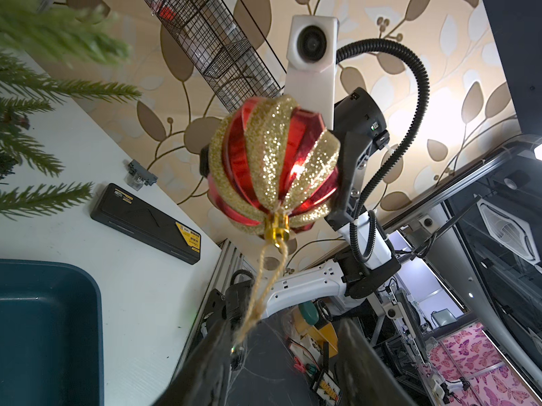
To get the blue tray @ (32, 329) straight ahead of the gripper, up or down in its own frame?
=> The gripper should go down.
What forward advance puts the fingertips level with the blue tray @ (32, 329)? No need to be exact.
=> Around 129 millimetres forward.
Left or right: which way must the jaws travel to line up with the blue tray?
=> Left.
